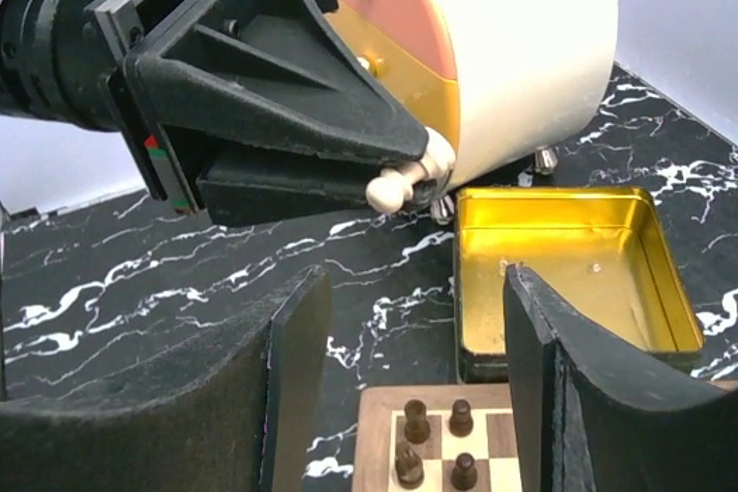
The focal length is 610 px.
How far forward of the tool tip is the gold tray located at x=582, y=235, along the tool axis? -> 252 mm
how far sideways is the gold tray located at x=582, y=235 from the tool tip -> right by 136 mm
